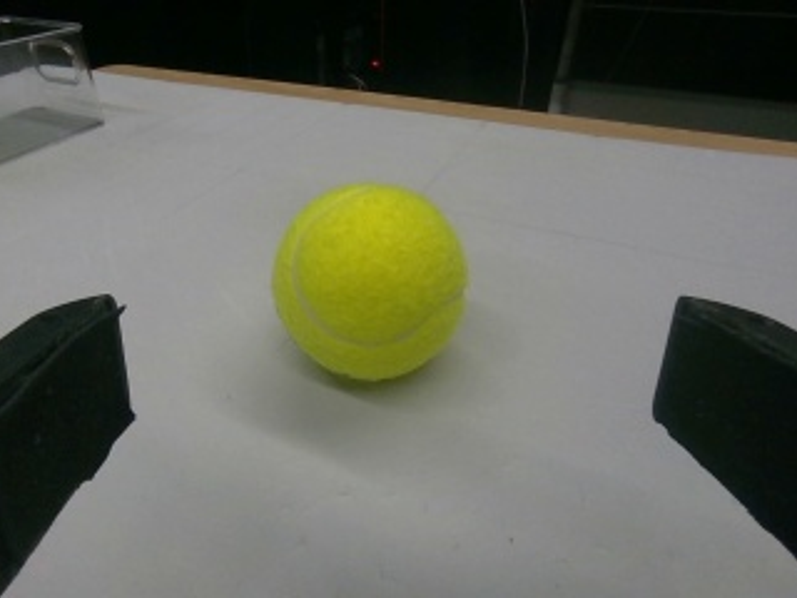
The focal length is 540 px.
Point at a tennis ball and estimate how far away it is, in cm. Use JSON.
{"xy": [369, 270], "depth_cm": 15.5}
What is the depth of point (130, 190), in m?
0.331
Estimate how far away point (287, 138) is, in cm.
39.5
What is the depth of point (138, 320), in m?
0.229
